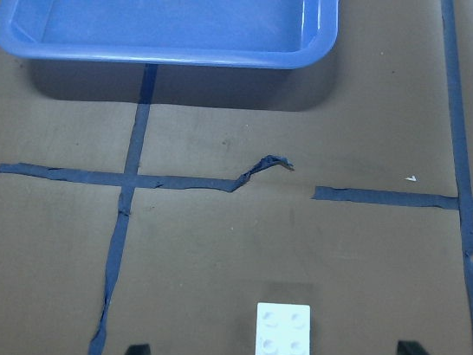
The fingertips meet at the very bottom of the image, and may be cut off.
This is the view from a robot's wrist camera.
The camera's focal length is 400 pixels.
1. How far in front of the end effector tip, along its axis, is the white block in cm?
Roughly 7.6 centimeters.
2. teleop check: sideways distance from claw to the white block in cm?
1.3 centimeters to the right to line up with the white block.
